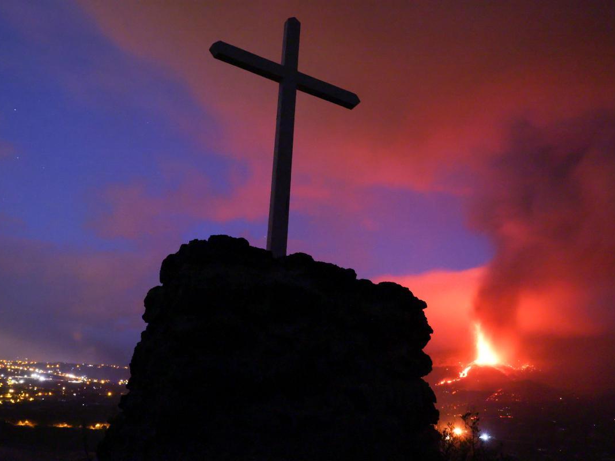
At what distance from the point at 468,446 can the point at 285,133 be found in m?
6.07

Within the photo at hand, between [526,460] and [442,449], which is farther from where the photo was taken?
[526,460]

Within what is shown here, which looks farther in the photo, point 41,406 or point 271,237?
point 41,406

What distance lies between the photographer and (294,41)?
295 inches

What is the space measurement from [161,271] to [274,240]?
6.04 ft

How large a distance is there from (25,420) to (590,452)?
91917 mm

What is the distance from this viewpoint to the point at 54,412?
209 ft

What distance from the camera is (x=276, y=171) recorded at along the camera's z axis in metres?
6.74

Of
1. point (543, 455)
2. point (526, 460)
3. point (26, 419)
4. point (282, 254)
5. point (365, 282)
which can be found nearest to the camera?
point (365, 282)

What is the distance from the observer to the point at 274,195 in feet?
21.7

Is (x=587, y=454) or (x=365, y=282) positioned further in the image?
(x=587, y=454)

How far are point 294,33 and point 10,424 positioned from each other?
160ft

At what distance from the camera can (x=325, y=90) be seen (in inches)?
313

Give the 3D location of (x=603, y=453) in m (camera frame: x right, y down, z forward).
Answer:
(52.77, 39.86, 77.96)

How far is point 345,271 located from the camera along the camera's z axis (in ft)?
16.9

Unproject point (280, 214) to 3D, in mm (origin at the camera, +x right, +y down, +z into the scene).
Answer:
(-418, -256, 6502)

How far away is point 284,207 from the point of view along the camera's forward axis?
6.58m

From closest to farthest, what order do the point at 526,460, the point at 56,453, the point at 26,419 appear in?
the point at 526,460, the point at 56,453, the point at 26,419

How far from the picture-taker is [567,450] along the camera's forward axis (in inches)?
3157

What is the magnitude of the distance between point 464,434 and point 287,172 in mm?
5542

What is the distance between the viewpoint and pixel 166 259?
4920 mm

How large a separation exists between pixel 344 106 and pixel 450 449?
631 centimetres

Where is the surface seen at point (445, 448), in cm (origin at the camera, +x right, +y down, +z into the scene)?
(214, 338, 670)
